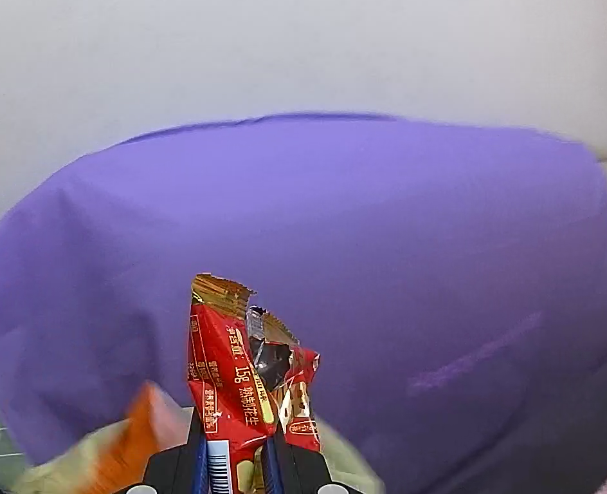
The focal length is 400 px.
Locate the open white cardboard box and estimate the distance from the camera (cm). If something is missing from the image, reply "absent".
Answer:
absent
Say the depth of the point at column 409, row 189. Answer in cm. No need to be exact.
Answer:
39 centimetres.
